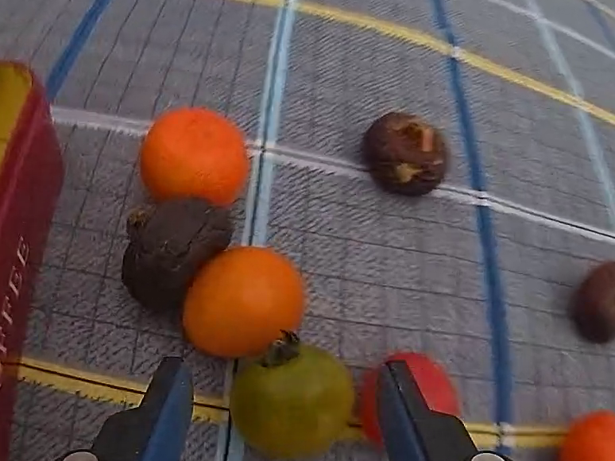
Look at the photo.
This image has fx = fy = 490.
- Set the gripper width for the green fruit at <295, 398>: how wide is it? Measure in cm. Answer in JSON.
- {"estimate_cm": 3.5}
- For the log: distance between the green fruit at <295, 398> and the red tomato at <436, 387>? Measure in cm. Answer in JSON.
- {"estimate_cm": 4.8}
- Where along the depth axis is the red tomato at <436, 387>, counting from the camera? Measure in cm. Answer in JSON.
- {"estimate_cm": 14.5}
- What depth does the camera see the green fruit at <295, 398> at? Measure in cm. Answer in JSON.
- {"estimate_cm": 12.8}
